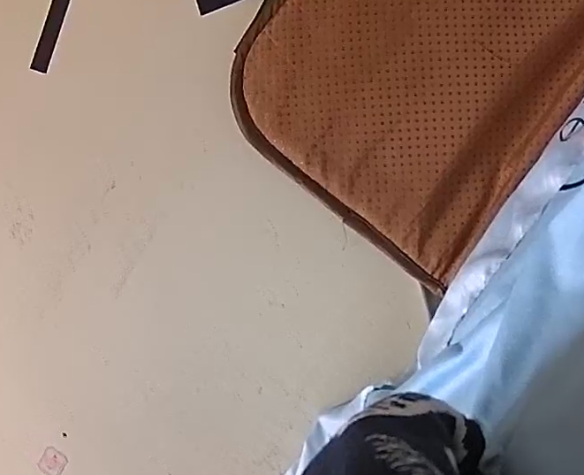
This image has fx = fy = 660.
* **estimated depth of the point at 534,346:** 24.4 centimeters
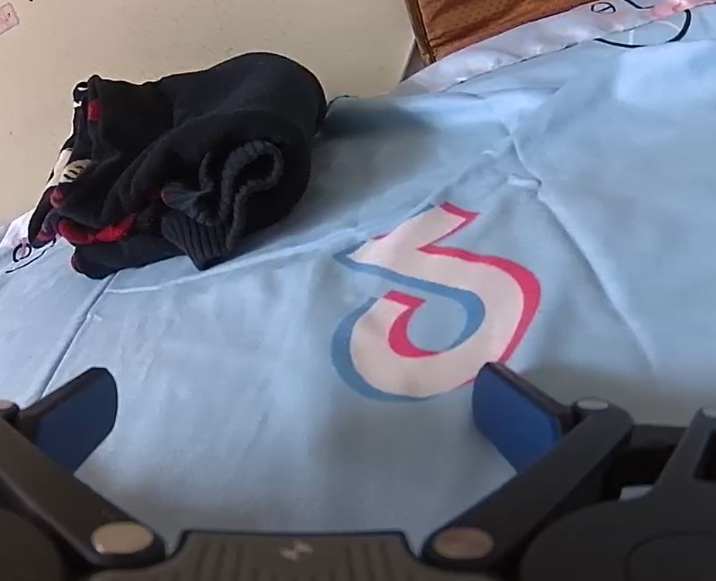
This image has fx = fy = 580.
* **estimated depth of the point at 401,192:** 27.7 centimeters
